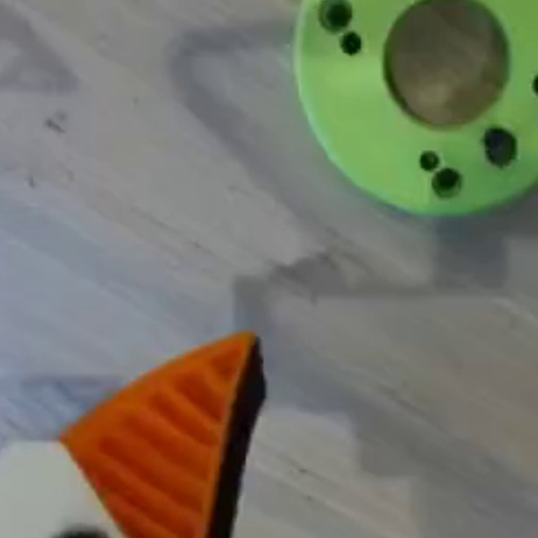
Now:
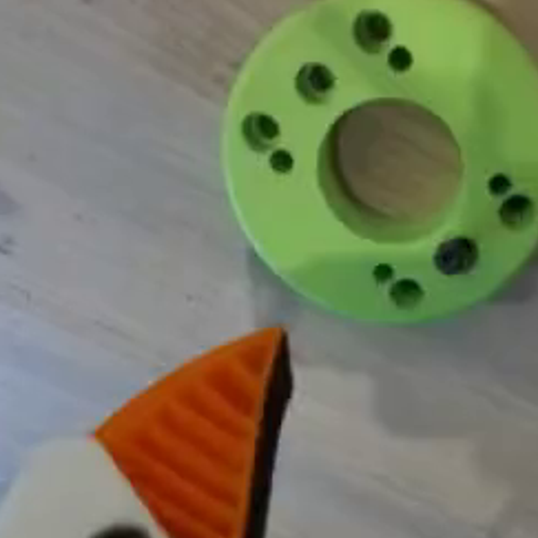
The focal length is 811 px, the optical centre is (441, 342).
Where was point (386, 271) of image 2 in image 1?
[431, 158]
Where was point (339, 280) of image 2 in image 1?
[386, 164]
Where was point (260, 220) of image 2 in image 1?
[321, 99]
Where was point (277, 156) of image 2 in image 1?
[348, 37]
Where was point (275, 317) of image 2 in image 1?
[314, 206]
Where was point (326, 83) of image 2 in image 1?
out of view
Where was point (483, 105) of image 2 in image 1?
[535, 8]
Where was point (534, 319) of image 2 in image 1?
out of view
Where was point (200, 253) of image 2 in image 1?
[248, 144]
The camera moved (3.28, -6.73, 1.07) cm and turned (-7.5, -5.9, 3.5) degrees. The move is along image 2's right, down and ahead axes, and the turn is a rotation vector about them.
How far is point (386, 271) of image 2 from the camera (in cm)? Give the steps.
Same point in image 1: (431, 158)
Lens distortion: small
Without the rotation = (431, 158) rotated by (7.5, 5.9, -3.5) degrees = (501, 40)
Parallax in y = 40 - 271 = -231 px
Pixels from centre = 40 - 342 = -302 px
Depth = (focal length * move down - pixels from centre * move ahead) / parallax = (811 * (-6.73) - (-302) * 1.07) / (-231) = (-5458.03 - (-323.14)) / (-231) = -5134.89 / (-231) = 22.2 cm
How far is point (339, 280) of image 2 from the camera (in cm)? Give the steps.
Same point in image 1: (386, 164)
Lens distortion: small
Without the rotation = (386, 164) rotated by (7.5, 5.9, -3.5) degrees = (455, 51)
Parallax in y = 51 - 280 = -229 px
Pixels from centre = 51 - 342 = -291 px
Depth = (focal length * move down - pixels from centre * move ahead) / parallax = (811 * (-6.73) - (-291) * 1.07) / (-229) = (-5458.03 - (-311.37)) / (-229) = -5146.66 / (-229) = 22.5 cm
